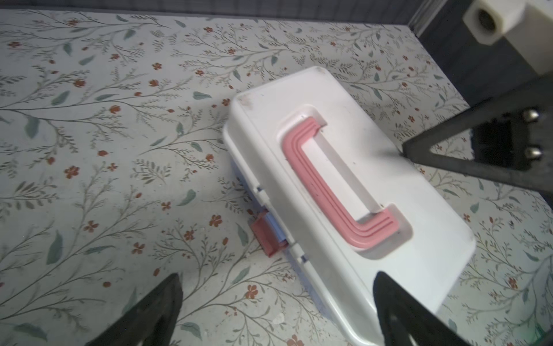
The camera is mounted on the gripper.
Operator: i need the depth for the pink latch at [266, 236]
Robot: The pink latch at [266, 236] sits about 24.2 centimeters away.
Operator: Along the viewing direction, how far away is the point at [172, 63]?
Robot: I'd estimate 36.7 centimeters.
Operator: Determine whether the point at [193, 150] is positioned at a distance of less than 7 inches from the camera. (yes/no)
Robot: no
